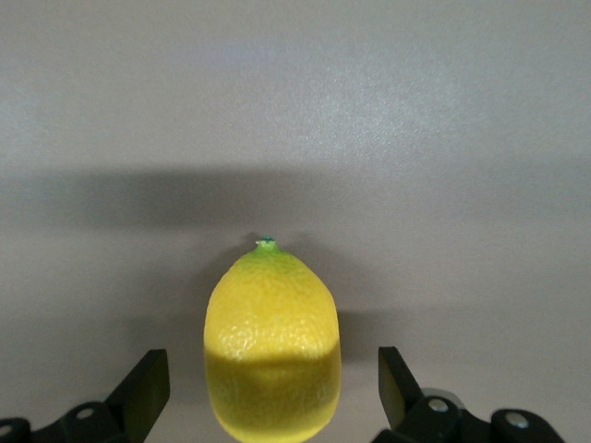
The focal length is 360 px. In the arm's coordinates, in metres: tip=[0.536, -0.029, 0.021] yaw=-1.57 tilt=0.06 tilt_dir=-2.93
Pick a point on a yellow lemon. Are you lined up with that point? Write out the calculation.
Yellow lemon: at (271, 345)
Going straight down, the gripper lands at: (274, 353)
Offset right in the image: about 0.001 m
Offset up in the image: about 0.022 m
Image right, in the arm's axes = (cos(yaw), sin(yaw)) = (cos(-1.57), sin(-1.57)) = (0.001, -1.000)
Image up, in the arm's axes = (-sin(yaw), cos(yaw)) = (1.000, 0.001)
Move = offset right * image right + offset up * image up = 0.001 * (0.001, -1.000) + 0.022 * (1.000, 0.001) = (0.022, -0.001) m
New position = tip + move = (0.536, -0.029) + (0.022, -0.001) = (0.558, -0.030) m
Distance to move = sqrt(0.022^2 + (-0.001)^2) = 0.022 m
Lined up (within 0.02 m)? 0.022 >= 0.02, so no
